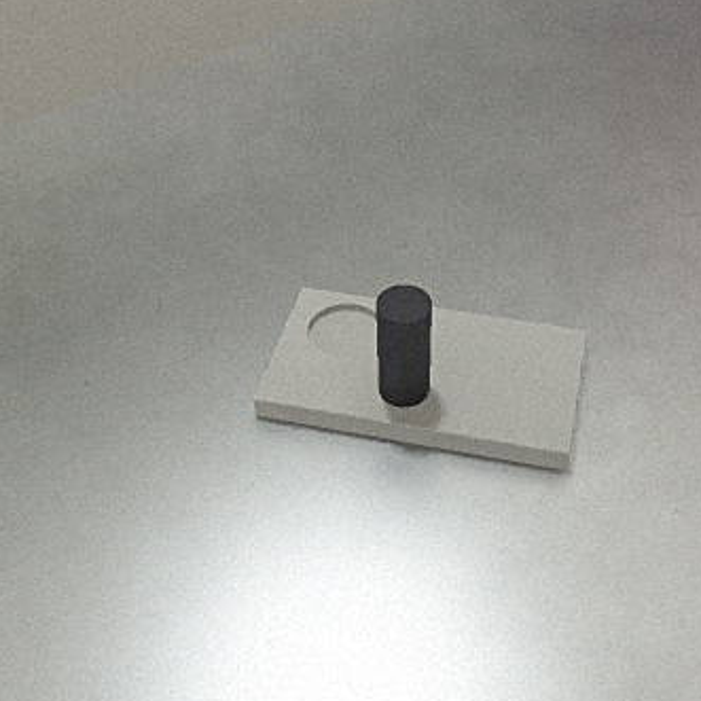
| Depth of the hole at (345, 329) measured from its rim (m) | 0.004 |
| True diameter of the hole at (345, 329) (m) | 0.032 |
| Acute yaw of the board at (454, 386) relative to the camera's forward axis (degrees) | 73 |
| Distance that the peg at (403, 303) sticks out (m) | 0.047 |
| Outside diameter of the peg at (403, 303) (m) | 0.021 |
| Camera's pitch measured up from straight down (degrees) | 44 |
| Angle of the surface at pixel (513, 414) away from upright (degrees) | 90 |
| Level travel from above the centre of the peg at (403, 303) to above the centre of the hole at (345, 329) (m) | 0.042 |
